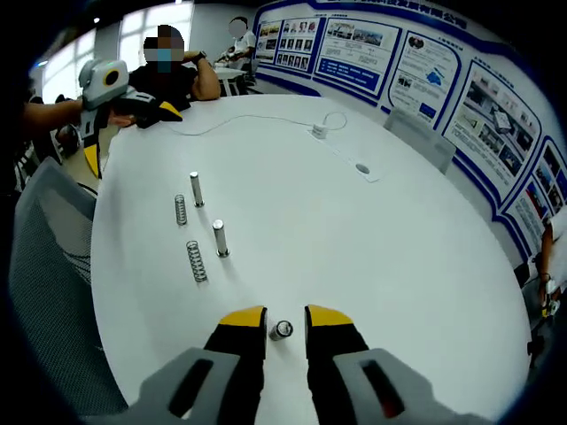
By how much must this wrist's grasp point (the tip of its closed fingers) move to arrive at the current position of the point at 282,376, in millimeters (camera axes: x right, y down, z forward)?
(-8, 100, 15)

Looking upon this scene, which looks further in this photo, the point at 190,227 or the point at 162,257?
the point at 190,227

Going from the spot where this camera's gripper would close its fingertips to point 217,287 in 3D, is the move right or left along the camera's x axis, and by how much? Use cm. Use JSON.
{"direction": "left", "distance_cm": 8.3}

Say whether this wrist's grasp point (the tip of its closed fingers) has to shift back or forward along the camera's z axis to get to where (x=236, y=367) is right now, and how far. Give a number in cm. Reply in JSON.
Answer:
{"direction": "back", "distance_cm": 7.5}

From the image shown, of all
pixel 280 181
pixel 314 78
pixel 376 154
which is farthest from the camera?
pixel 314 78

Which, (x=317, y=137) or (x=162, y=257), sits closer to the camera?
(x=162, y=257)

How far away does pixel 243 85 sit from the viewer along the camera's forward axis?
198.2 centimetres

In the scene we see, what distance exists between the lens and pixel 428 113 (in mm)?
1258

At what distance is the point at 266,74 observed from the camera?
3.078 metres

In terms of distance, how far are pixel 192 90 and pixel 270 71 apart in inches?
133.04

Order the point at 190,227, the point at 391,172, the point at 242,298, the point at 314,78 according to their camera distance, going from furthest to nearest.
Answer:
the point at 314,78 → the point at 391,172 → the point at 190,227 → the point at 242,298

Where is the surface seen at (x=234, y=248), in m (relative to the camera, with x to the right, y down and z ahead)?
(-0.067, 0.038, 0.232)

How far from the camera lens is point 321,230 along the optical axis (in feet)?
0.911

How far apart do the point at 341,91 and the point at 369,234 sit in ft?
8.296

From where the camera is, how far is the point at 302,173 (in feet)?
1.205

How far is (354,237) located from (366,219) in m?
0.056

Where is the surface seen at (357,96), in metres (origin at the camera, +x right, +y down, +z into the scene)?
(0.897, -1.558, 1.870)

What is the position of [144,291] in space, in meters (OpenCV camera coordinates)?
(-0.171, 0.088, 0.165)

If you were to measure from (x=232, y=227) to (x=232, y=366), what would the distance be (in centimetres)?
21.4

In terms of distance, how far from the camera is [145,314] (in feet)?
0.486

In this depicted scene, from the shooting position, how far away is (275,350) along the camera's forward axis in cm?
16.0

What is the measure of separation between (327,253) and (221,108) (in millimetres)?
634

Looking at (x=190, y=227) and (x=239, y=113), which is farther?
(x=239, y=113)

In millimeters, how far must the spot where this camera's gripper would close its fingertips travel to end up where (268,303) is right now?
80

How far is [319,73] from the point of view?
2.127 metres

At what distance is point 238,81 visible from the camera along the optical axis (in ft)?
6.195

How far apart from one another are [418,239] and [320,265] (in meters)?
0.234
